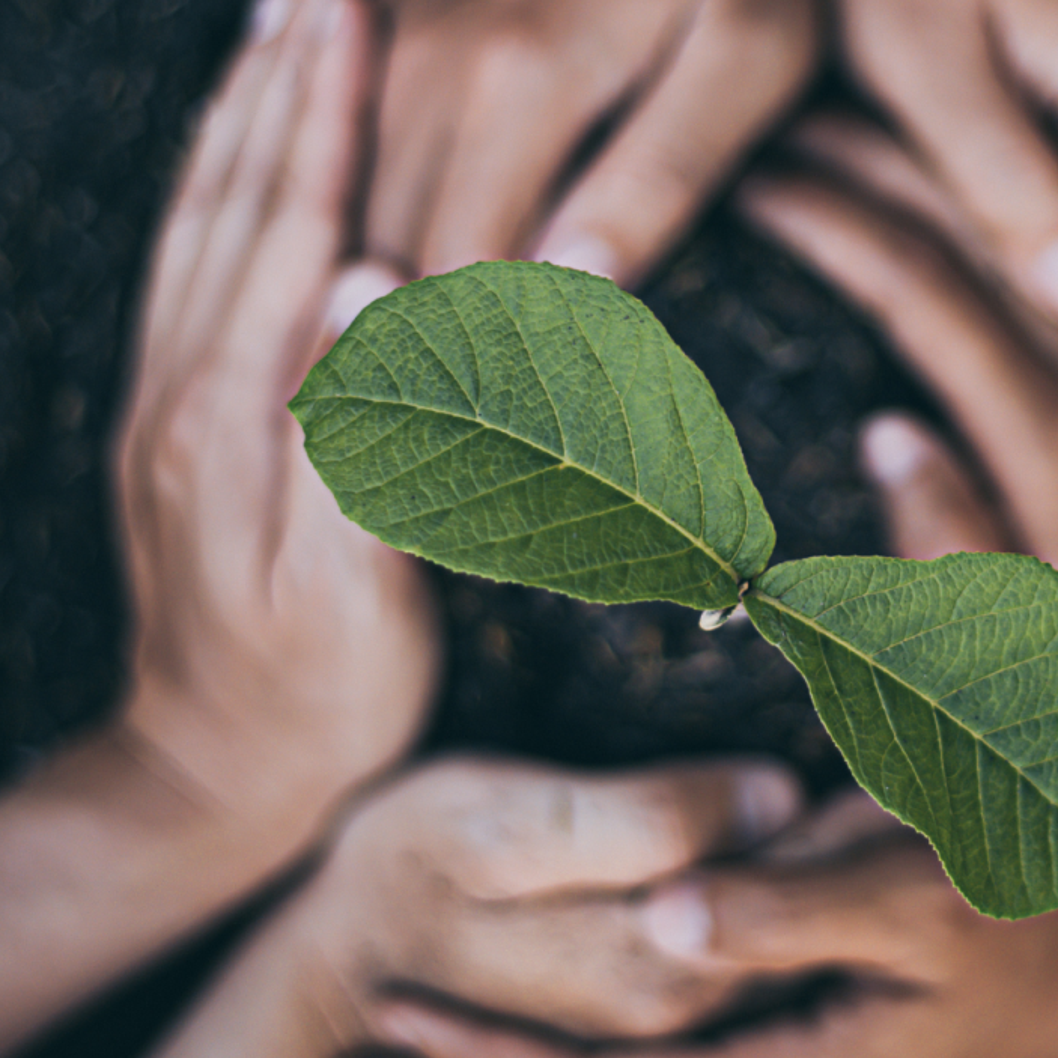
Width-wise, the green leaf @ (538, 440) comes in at 4.6 cm.
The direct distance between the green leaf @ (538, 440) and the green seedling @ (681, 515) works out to 2.3 cm.
